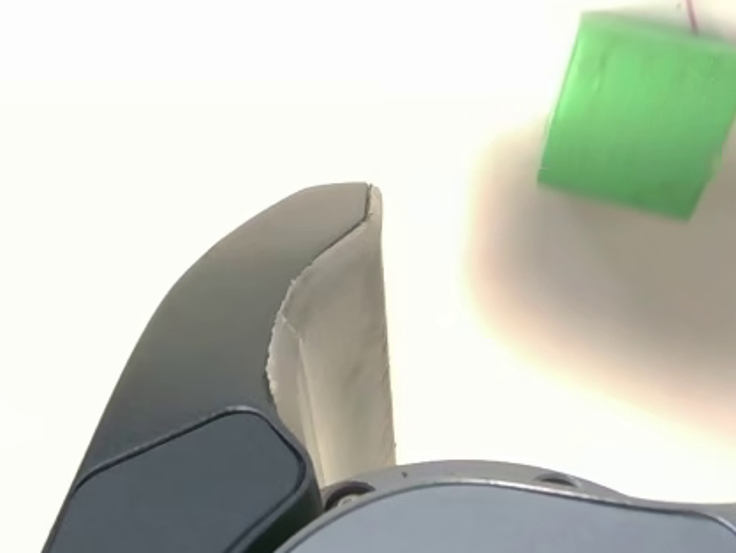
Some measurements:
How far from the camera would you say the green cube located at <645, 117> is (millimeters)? 160
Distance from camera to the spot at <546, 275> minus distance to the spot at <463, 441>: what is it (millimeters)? -39
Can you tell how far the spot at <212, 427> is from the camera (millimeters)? 73
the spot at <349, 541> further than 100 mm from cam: no
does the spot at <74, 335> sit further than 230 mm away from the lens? yes
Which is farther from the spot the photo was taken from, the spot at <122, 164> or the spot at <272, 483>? spot at <122, 164>
